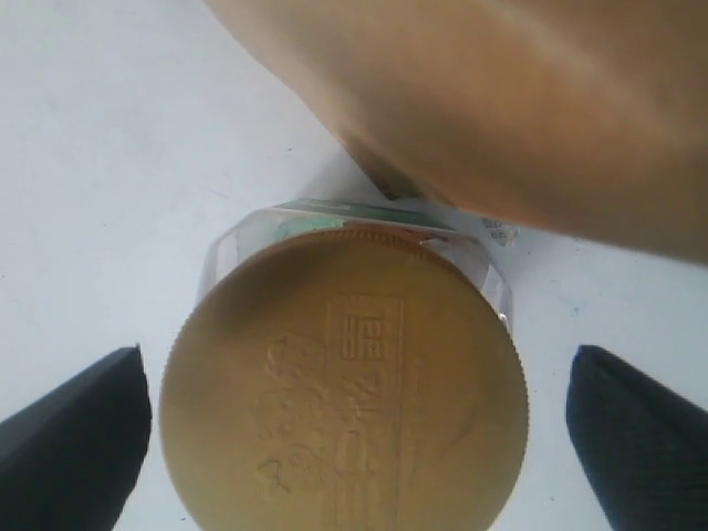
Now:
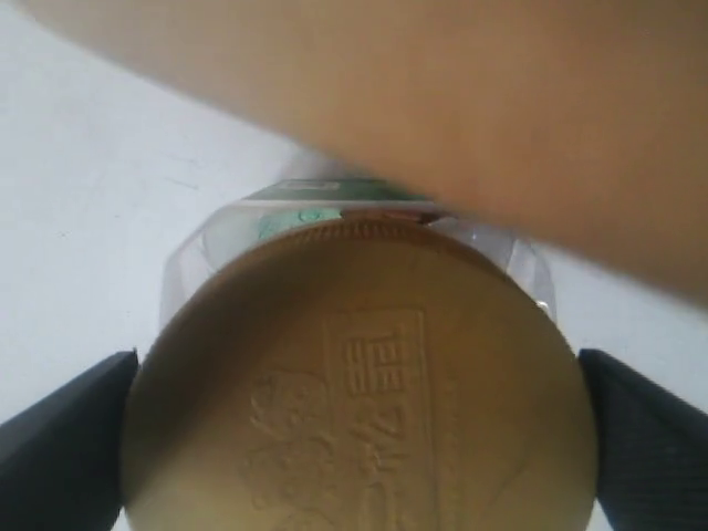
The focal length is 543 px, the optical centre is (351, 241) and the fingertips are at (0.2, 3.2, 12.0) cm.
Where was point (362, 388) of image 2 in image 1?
[352, 354]
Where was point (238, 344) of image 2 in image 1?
[263, 309]
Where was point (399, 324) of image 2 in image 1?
[385, 309]
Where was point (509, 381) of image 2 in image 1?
[464, 363]
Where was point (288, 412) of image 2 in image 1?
[293, 365]
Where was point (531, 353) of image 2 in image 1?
[483, 344]
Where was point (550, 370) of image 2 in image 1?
[496, 358]
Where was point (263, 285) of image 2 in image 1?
[286, 267]
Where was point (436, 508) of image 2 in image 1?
[397, 455]
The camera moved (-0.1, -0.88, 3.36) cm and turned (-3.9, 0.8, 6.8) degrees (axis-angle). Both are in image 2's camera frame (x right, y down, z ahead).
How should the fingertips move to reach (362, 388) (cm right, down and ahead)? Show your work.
In image 1: (352, 354)
Lens distortion: small
Corrected for the turn = (352, 354) rotated by (3.9, -0.8, -6.8) degrees = (356, 316)
Disparity in y = 316 − 388 = -72 px
Pixels from centre = 316 − 241 = 75 px
Depth = (focal length × move down − pixels from centre × move ahead) / disparity = (543 × (-0.88) − 75 × 3.36) / (-72) = (-477.84 − 252) / (-72) = -729.84 / (-72) = 10.1 cm
Right of the camera = (x − centre x) × depth / focal length = (362 − 351) × 10.1 / 543 = 0.2 cm
Down from the camera = (y − centre y) × depth / focal length = (388 − 241) × 10.1 / 543 = 2.7 cm
From the fingertips = (right, down, depth) − fingertips = (0.2, 2.7, 10.1) − (0.2, 3.2, 12.0) = (0.0, -0.5, -1.9) cm
Would the fingertips close on that exact spot? maybe
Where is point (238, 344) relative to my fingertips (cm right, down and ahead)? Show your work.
In image 1: (263, 309)
Lens distortion: small
Corrected for the turn = (263, 309) rotated by (3.9, -0.8, -6.8) degrees = (262, 282)
Disparity in y = 282 − 344 = -62 px
Pixels from centre = 282 − 241 = 41 px
Depth = (focal length × move down − pixels from centre × move ahead) / disparity = (543 × (-0.88) − 41 × 3.36) / (-62) = (-477.84 − 137.76) / (-62) = -615.6 / (-62) = 9.9 cm
Right of the camera = (x − centre x) × depth / focal length = (238 − 351) × 9.9 / 543 = -2.1 cm
Down from the camera = (y − centre y) × depth / focal length = (344 − 241) × 9.9 / 543 = 1.9 cm
From the fingertips = (right, down, depth) − fingertips = (-2.1, 1.9, 9.9) − (0.2, 3.2, 12.0) = (-2.3, -1.3, -2.1) cm
Would the fingertips close on that exact spot? no
